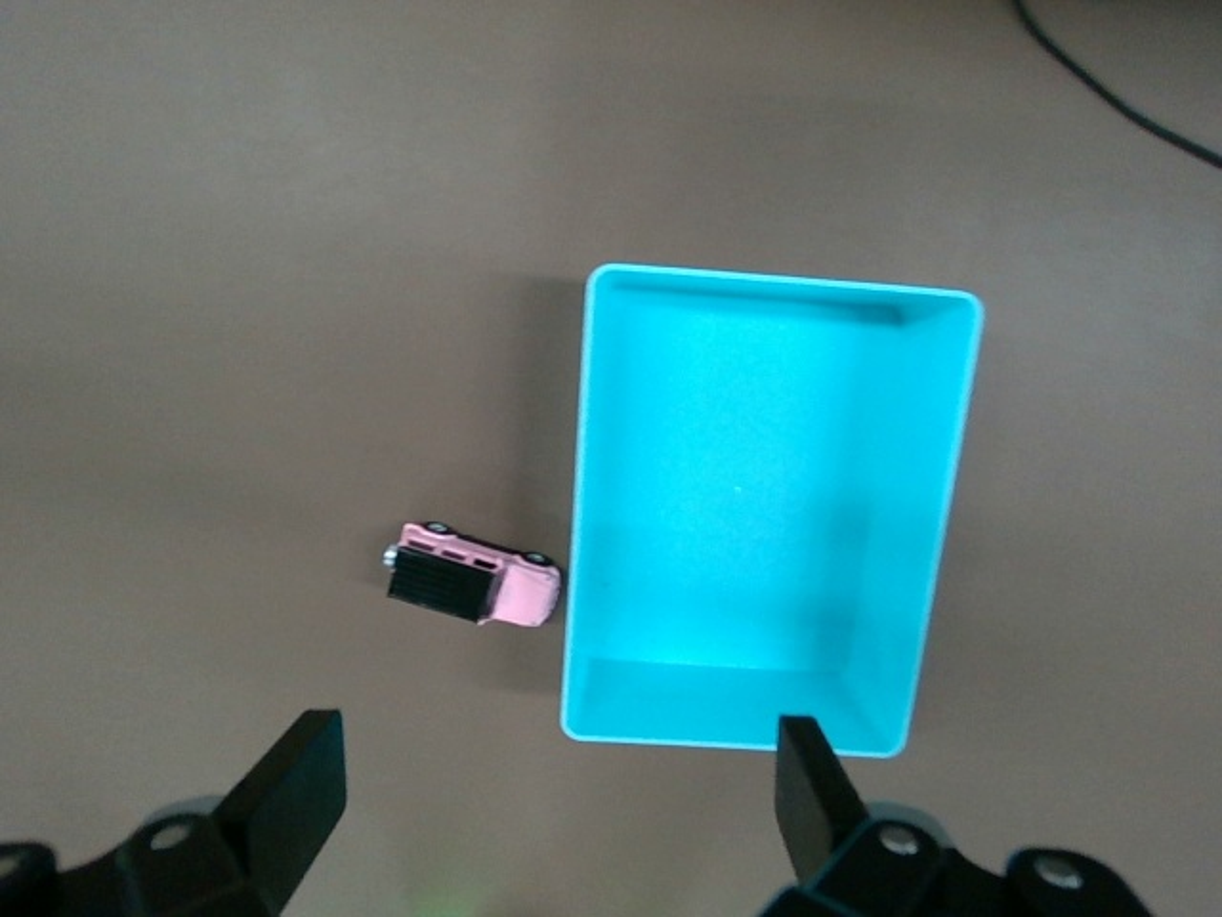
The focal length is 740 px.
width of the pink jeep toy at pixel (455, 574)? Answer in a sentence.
Side to side, the width of the pink jeep toy at pixel (455, 574) is about 5.6 cm.
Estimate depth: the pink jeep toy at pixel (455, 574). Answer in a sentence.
The depth of the pink jeep toy at pixel (455, 574) is 54.0 cm.
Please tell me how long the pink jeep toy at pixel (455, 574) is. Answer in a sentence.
Taking its longest dimension, the pink jeep toy at pixel (455, 574) measures about 13.1 cm.
